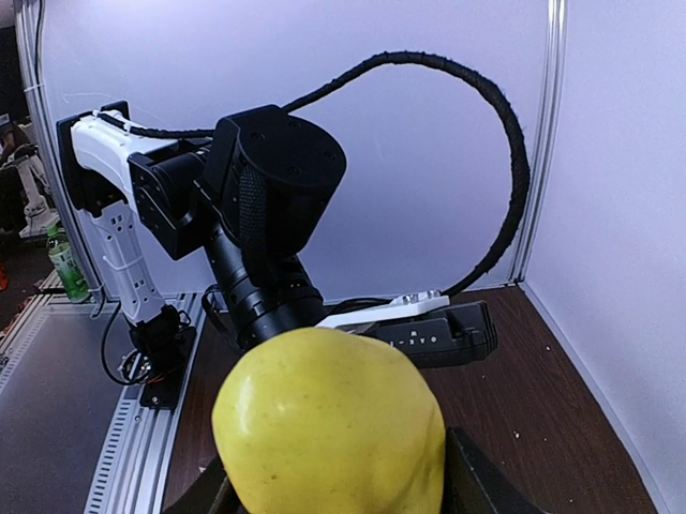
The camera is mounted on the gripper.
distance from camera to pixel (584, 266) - 58.7 centimetres
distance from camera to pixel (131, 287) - 45.1 centimetres
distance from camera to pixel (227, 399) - 6.2 centimetres
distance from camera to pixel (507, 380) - 56.2 centimetres
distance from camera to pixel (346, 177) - 67.2 centimetres
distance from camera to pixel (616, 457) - 39.8 centimetres
